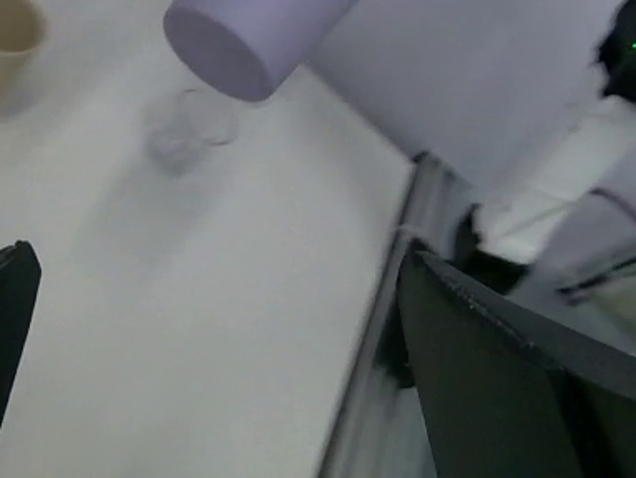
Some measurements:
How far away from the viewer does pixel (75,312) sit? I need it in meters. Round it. ~0.49 m.
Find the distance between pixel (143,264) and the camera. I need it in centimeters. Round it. ~55 cm.
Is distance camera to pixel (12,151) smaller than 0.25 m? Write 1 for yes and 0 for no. 0
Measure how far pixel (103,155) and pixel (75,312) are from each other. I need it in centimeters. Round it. ~16 cm.
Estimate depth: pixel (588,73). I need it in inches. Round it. ~22 in.
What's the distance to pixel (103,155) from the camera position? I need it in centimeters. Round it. ~58 cm.
